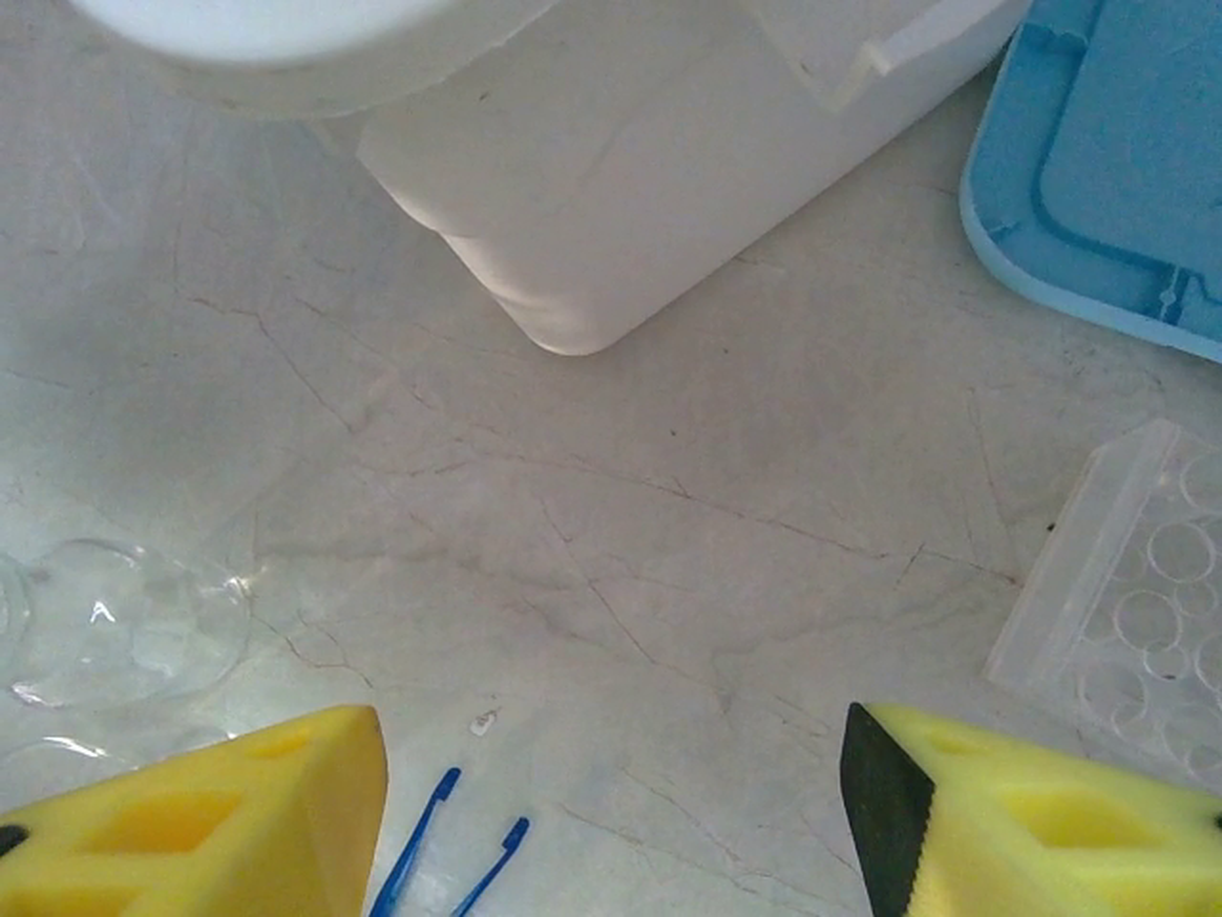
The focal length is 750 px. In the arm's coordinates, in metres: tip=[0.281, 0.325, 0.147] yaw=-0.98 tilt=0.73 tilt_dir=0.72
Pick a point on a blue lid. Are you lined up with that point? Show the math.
Blue lid: pixel (1125, 172)
Spot straight below the gripper: (664, 696)
Error right in the image ≈ 0.146 m
Error up in the image ≈ 0.154 m
Image right, in the arm's axes = (cos(yaw), sin(yaw)) = (cos(-0.98), sin(-0.98)) = (0.557, -0.830)
Image up, in the arm's axes = (-sin(yaw), cos(yaw)) = (0.830, 0.557)
Move = error right * image right + error up * image up = 0.146 * (0.557, -0.830) + 0.154 * (0.830, 0.557) = (0.209, -0.035) m
New position = tip + move = (0.281, 0.325) + (0.209, -0.035) = (0.490, 0.290) m
Length of the move = sqrt(0.209^2 + (-0.035)^2) = 0.212 m
Lined up (within 0.02 m)? 0.212 >= 0.02, so no
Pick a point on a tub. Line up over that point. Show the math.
Tub: pixel (631, 153)
Spot straight below the gripper: (664, 696)
Error right in the image ≈ 0.001 m
Error up in the image ≈ 0.104 m
Image right, in the arm's axes = (cos(yaw), sin(yaw)) = (cos(-0.98), sin(-0.98)) = (0.557, -0.830)
Image up, in the arm's axes = (-sin(yaw), cos(yaw)) = (0.830, 0.557)
Move = error right * image right + error up * image up = 0.001 * (0.557, -0.830) + 0.104 * (0.830, 0.557) = (0.087, 0.057) m
New position = tip + move = (0.281, 0.325) + (0.087, 0.057) = (0.368, 0.382) m
Length of the move = sqrt(0.087^2 + 0.057^2) = 0.104 m
Lined up before the move (within 0.02 m)? 0.104 >= 0.02, so no
